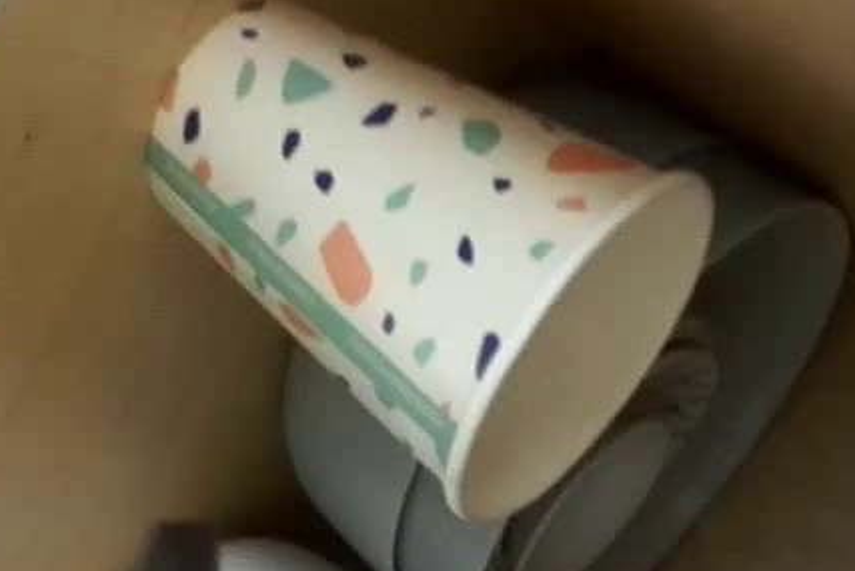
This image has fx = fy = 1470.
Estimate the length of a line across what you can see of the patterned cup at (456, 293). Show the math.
Physical span ≈ 12.6 cm
Endpoints: (147, 165), (644, 372)
Span in the image = √((644 − 147)² + (372 − 165)²) = 538 px
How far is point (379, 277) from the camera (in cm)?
30.5
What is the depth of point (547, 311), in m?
0.285
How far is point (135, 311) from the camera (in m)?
0.387
